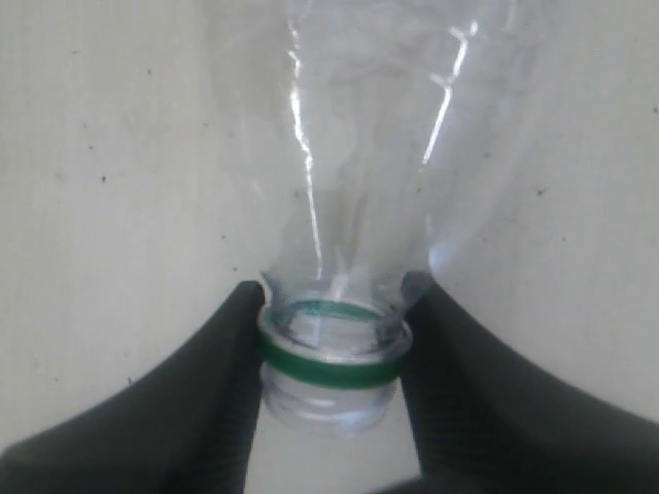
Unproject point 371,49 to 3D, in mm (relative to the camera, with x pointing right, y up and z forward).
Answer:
(11, 42, 124)

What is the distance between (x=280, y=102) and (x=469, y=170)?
1.98 inches

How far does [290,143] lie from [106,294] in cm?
7.7

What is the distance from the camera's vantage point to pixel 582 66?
119 millimetres

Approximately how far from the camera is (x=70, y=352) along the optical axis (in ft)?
0.53

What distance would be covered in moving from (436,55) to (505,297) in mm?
63

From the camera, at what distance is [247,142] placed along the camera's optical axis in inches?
5.36

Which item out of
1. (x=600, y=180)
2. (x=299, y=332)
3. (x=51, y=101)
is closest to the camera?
(x=299, y=332)

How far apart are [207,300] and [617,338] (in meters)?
0.11

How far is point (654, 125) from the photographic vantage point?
0.386 ft

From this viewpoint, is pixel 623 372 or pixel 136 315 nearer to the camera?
pixel 623 372

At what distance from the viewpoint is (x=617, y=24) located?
11.7cm

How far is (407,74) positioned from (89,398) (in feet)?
0.45

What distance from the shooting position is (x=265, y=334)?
100 mm

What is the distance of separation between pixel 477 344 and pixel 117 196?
4.45 inches

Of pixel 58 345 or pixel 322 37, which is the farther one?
pixel 58 345

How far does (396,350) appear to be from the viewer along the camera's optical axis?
100 mm

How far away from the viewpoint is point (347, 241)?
0.431 ft

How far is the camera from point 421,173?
127mm

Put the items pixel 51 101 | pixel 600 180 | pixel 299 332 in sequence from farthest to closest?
pixel 51 101 > pixel 600 180 > pixel 299 332

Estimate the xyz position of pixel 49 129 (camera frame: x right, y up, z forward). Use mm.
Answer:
(-83, 28, 153)

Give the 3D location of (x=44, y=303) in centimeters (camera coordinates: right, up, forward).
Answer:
(-8.9, -2.5, 16.2)

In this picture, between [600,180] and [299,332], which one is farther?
[600,180]
